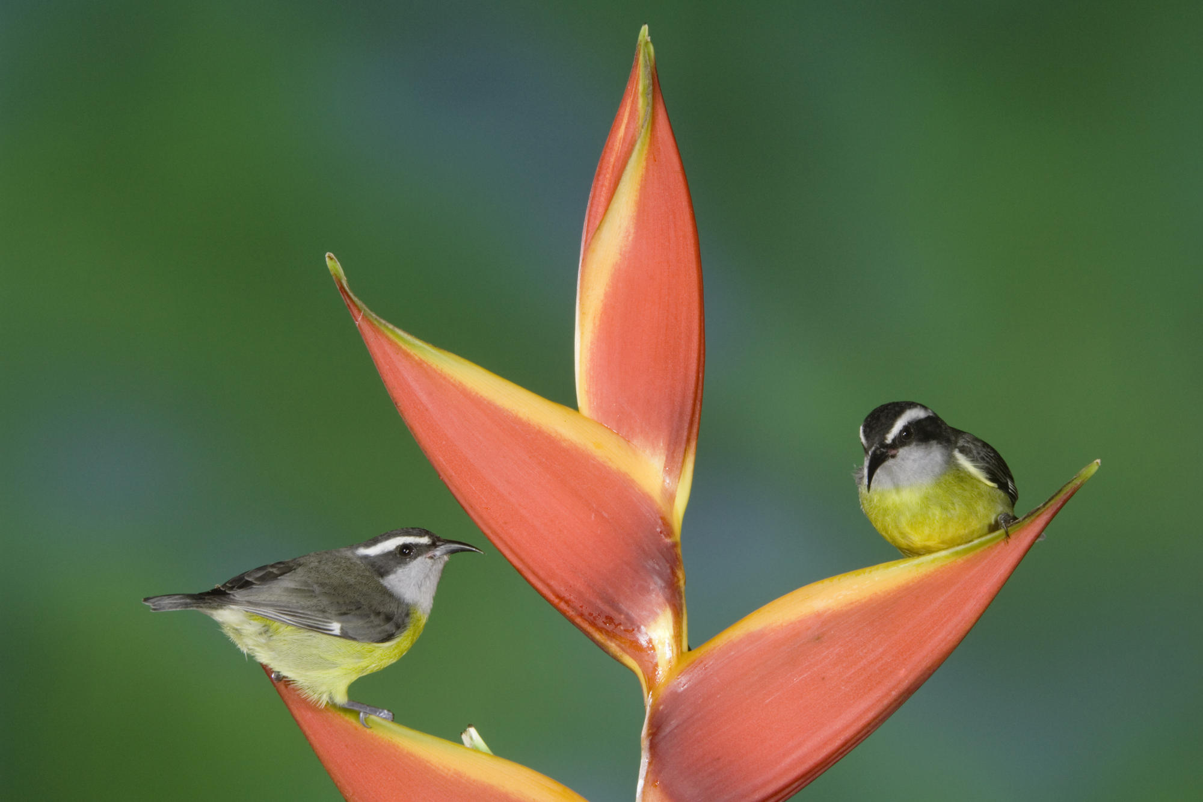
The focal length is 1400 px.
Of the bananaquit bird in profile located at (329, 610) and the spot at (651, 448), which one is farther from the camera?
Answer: bananaquit bird in profile located at (329, 610)
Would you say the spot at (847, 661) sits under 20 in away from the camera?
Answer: yes
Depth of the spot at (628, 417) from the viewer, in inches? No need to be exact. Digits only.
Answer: 11
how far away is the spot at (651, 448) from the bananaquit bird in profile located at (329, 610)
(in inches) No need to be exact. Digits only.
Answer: 8
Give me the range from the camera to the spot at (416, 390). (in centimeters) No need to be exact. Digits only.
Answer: 26
